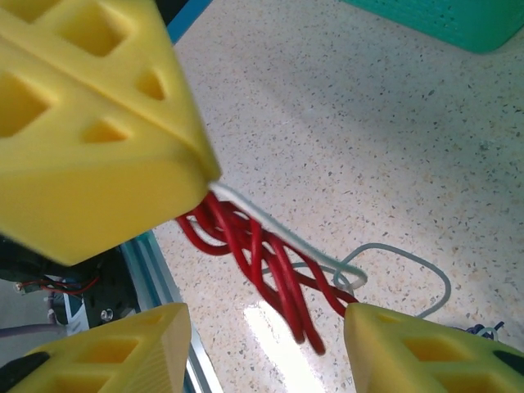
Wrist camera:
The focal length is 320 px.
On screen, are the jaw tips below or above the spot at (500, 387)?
above
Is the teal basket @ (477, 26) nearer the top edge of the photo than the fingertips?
yes
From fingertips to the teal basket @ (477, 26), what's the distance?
242 millimetres
